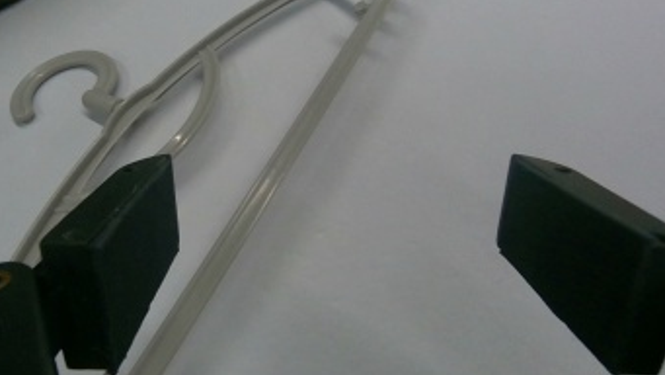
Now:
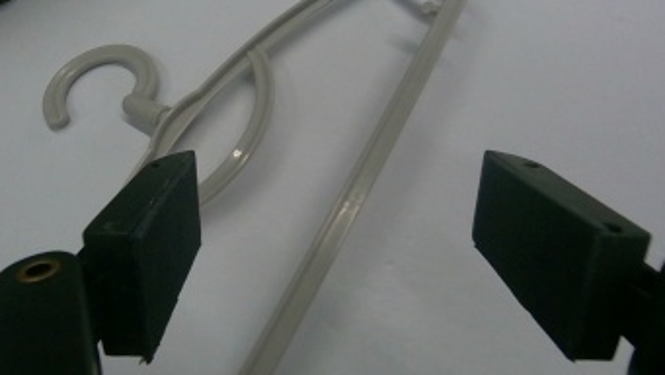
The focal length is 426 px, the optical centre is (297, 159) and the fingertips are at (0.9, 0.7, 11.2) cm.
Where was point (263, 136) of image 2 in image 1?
[204, 123]
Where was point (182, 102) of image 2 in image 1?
[135, 94]
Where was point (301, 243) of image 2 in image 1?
[227, 216]
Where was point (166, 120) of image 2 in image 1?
[119, 110]
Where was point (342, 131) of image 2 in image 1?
[281, 118]
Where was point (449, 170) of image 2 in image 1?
[382, 149]
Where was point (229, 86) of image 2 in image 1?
[182, 83]
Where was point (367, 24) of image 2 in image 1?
[313, 27]
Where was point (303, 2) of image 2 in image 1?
[253, 9]
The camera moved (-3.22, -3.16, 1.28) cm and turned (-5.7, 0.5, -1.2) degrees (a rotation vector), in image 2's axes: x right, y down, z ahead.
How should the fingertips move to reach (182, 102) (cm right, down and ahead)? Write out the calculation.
In image 1: (135, 94)
Lens distortion: small
Corrected for the turn = (135, 94) rotated by (5.7, -0.5, 1.2) degrees = (129, 46)
Shift in y = 46 - 102 = -56 px
Pixels from centre = 46 - 159 = -113 px
Depth = (focal length · move down - pixels from centre · move ahead) / shift = (426 · (-3.16) - (-113) · 1.28) / (-56) = (-1346.16 - (-144.64)) / (-56) = -1201.52 / (-56) = 21.5 cm
Right of the camera = (x - centre x) · depth / focal length = (182 - 297) · 21.5 / 426 = -5.8 cm
Down from the camera = (y - centre y) · depth / focal length = (102 - 159) · 21.5 / 426 = -2.9 cm
From the fingertips = (right, down, depth) - fingertips = (-5.8, -2.9, 21.5) - (0.9, 0.7, 11.2) = (-6.7, -3.6, 10.3) cm
Between the fingers? no
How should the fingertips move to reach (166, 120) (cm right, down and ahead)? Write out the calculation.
In image 1: (119, 110)
Lens distortion: small
Corrected for the turn = (119, 110) rotated by (5.7, -0.5, 1.2) degrees = (113, 62)
Shift in y = 62 - 120 = -58 px
Pixels from centre = 62 - 159 = -97 px
Depth = (focal length · move down - pixels from centre · move ahead) / shift = (426 · (-3.16) - (-97) · 1.28) / (-58) = (-1346.16 - (-124.16)) / (-58) = -1222 / (-58) = 21.1 cm
Right of the camera = (x - centre x) · depth / focal length = (166 - 297) · 21.1 / 426 = -6.5 cm
Down from the camera = (y - centre y) · depth / focal length = (120 - 159) · 21.1 / 426 = -1.9 cm
From the fingertips = (right, down, depth) - fingertips = (-6.5, -1.9, 21.1) - (0.9, 0.7, 11.2) = (-7.4, -2.6, 9.9) cm
Between the fingers? no
